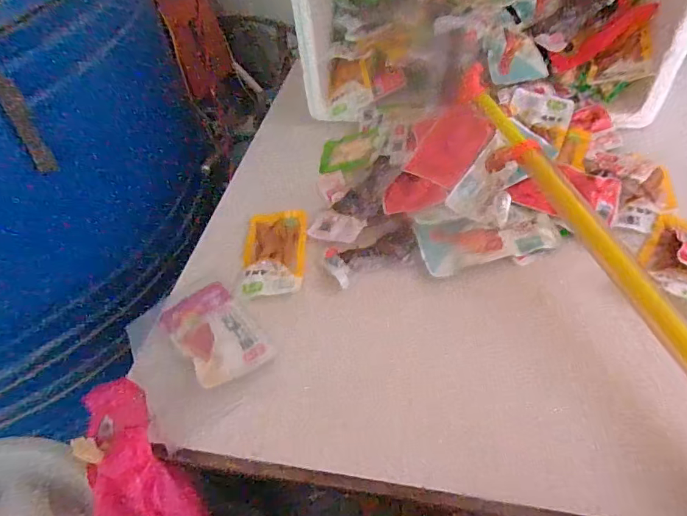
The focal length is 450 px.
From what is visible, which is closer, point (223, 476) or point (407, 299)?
point (223, 476)

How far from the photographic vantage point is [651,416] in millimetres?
411

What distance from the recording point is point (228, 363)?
466 millimetres

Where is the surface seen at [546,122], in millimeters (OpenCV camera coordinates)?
(274, -183, 608)

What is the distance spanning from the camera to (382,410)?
441mm

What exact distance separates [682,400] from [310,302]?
1.215 ft

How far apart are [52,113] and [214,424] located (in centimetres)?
47.1

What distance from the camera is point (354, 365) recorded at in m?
0.469

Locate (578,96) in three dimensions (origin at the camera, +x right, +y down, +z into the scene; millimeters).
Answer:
(347, -238, 662)

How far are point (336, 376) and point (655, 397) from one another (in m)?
0.301

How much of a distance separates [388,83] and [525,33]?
0.680 feet

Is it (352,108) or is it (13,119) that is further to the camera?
(352,108)

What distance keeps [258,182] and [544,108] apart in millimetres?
430

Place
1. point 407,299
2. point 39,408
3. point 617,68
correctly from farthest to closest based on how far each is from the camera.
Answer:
point 39,408 > point 617,68 > point 407,299

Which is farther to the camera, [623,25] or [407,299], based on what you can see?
[623,25]

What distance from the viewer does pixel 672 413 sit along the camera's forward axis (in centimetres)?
40.9

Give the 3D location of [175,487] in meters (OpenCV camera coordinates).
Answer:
(-0.153, 0.209, 0.410)

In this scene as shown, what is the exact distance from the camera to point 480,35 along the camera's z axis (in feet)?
2.070

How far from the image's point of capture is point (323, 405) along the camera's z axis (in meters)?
0.444

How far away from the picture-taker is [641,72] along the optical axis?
62.4cm

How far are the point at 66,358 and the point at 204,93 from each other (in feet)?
1.944

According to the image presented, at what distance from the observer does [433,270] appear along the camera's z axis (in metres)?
0.526

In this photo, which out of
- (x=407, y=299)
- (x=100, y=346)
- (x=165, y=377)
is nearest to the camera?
(x=165, y=377)
